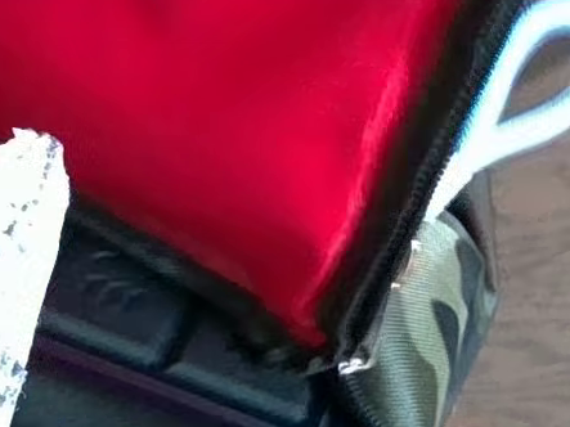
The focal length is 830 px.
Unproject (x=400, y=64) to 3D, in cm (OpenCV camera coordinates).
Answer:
(2.5, -3.2, 18.1)

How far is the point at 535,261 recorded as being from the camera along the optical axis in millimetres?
335

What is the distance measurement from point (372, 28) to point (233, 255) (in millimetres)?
77

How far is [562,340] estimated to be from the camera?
35.2 centimetres

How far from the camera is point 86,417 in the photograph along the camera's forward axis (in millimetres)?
225

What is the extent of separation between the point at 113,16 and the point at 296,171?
0.06 metres

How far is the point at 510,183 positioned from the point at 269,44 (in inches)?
6.09

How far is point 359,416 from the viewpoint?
220mm

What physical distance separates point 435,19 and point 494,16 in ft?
0.04

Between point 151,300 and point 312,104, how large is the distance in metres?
0.09

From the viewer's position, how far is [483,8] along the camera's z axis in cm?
16.8

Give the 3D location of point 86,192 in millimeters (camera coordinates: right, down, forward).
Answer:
(-59, -6, 251)

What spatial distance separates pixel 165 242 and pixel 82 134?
0.04 m

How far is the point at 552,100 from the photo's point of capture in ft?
0.90

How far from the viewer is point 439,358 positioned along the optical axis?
262 mm

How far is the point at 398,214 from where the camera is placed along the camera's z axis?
198 millimetres

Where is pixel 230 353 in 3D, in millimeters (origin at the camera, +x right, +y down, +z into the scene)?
(-15, 39, 233)

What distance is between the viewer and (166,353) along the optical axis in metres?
0.23
